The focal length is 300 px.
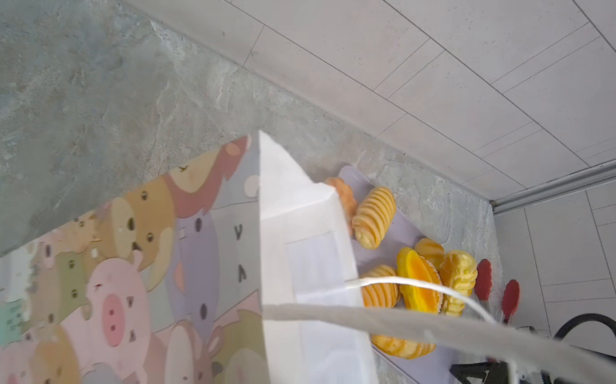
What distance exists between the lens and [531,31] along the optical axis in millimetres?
558

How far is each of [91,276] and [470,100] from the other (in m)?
0.707

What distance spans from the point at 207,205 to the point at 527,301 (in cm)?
99.4

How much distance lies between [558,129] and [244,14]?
2.160 ft

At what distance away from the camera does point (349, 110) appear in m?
0.710

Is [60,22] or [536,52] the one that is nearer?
[60,22]

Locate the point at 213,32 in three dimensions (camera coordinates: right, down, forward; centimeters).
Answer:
(-16.9, -25.9, 54.3)

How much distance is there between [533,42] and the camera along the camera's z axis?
57.2 cm

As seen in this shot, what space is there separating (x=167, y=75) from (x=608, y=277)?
3.288ft

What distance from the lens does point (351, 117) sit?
0.696 metres

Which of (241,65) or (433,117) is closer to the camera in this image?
(241,65)

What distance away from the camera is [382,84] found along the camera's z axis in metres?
0.656

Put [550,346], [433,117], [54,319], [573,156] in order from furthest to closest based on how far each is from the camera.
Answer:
1. [573,156]
2. [433,117]
3. [54,319]
4. [550,346]

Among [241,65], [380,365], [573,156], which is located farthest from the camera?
[573,156]

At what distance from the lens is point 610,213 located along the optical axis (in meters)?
0.821

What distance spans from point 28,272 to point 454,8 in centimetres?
63.7

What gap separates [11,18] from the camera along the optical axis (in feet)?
1.161

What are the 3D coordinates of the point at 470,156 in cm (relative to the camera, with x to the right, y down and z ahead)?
(37.9, -7.1, 79.8)

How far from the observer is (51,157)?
12.74 inches

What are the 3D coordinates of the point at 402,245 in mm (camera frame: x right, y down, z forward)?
(186, 107, 645)

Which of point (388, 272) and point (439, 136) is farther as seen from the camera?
point (439, 136)

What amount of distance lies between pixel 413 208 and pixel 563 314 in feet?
1.495

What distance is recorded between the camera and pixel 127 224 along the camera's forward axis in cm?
15.9
